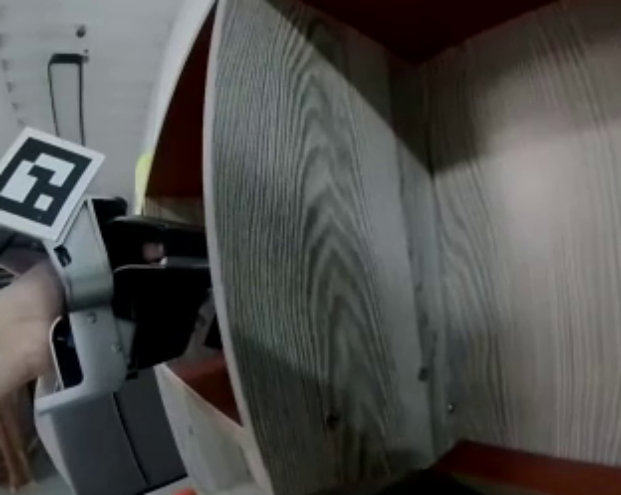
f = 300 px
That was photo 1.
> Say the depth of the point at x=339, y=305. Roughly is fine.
The point at x=339, y=305 is at a depth of 5 inches.
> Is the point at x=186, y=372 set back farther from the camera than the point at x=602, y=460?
yes
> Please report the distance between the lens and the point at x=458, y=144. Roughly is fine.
Seen from the camera, the point at x=458, y=144 lies at a depth of 7 inches.
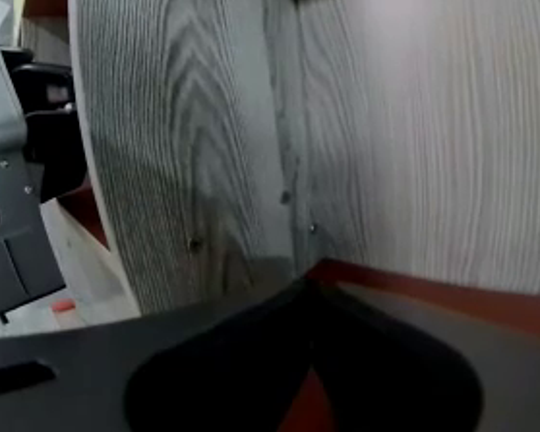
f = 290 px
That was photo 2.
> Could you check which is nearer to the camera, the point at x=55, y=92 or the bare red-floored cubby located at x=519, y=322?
From the camera's viewpoint, the closer of the point at x=55, y=92 and the bare red-floored cubby located at x=519, y=322 is the bare red-floored cubby located at x=519, y=322.
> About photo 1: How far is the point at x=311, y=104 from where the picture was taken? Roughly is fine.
The z-distance from the camera to the point at x=311, y=104 is 6 inches.
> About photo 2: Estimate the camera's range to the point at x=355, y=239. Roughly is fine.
The point at x=355, y=239 sits 8 inches from the camera.
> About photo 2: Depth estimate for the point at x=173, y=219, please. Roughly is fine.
The point at x=173, y=219 is at a depth of 5 inches.
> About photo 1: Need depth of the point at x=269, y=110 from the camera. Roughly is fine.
The camera sees the point at x=269, y=110 at a depth of 5 inches.
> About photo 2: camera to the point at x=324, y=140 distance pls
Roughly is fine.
The point at x=324, y=140 appears at a camera distance of 7 inches.
